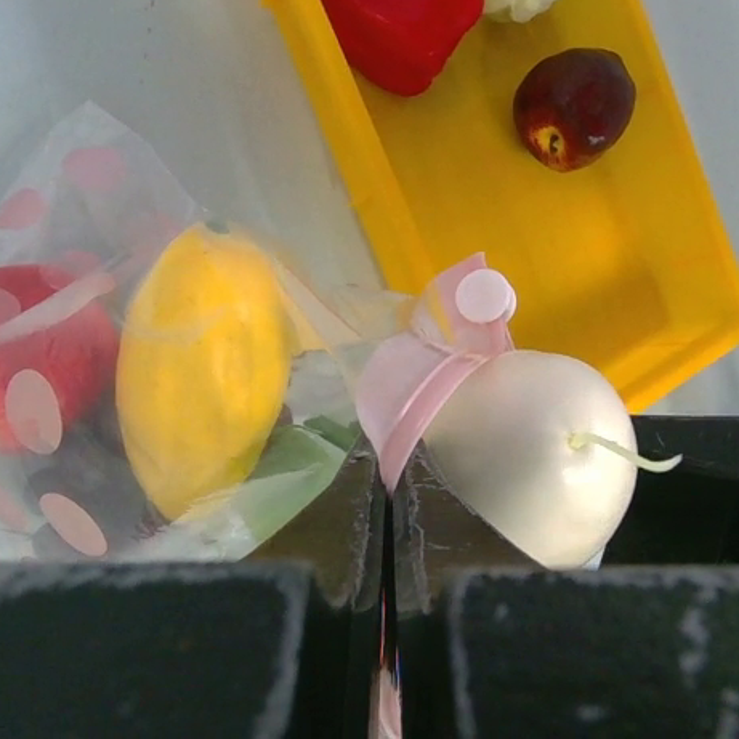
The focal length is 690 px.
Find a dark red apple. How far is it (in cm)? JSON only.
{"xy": [577, 90], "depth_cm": 42.8}
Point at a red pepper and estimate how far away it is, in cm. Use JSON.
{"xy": [403, 13], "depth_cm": 38.0}
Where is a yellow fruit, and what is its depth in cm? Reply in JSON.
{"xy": [204, 358], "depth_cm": 22.8}
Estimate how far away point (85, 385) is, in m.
0.280
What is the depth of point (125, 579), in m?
0.034
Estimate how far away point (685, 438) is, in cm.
20.2
